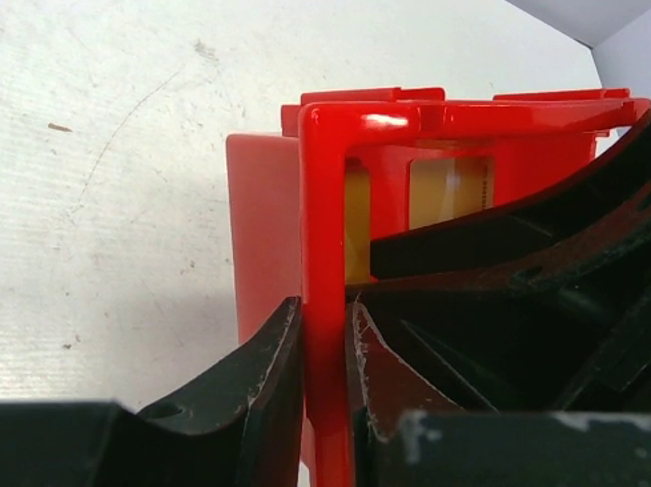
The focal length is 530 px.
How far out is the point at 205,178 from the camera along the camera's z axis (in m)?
0.358

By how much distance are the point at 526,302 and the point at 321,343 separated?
0.178ft

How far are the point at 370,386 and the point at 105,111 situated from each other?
0.311 metres

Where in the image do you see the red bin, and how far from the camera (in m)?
(268, 222), 0.183 m

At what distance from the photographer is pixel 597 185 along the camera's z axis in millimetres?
165

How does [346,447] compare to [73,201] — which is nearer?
[346,447]

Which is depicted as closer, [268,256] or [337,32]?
[268,256]

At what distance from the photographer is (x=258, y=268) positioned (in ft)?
0.646

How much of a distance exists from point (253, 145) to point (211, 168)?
18.4 cm

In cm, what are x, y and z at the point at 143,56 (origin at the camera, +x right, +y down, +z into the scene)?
(-12.6, -12.9, 36.7)

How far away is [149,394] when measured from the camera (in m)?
0.289

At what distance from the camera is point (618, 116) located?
6.18 inches

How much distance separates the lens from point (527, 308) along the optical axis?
0.444 ft

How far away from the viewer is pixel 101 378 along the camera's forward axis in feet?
0.917

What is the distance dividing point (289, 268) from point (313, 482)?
2.52 inches

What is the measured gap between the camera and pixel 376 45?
0.515 metres

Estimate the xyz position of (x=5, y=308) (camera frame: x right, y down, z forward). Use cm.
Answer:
(-16.2, 3.3, 26.9)

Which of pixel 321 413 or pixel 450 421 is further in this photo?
pixel 321 413
